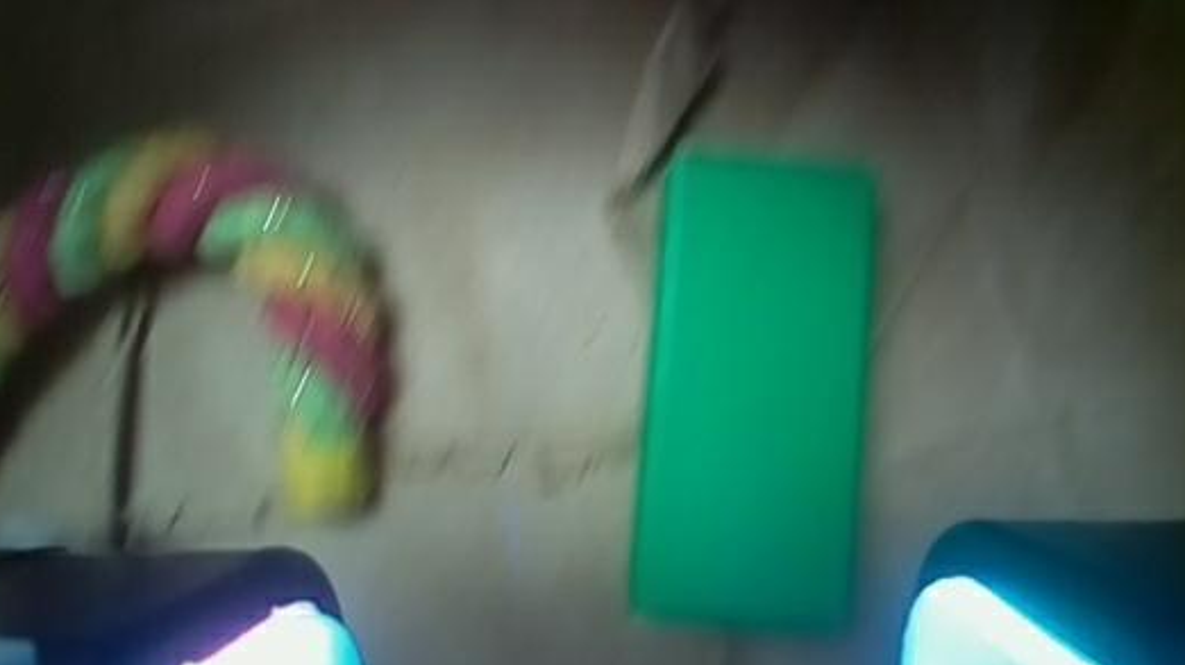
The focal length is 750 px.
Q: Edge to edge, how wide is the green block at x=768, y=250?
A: 2.8 cm
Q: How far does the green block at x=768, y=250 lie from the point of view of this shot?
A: 10.1 cm
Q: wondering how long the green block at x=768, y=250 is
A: 6.2 cm
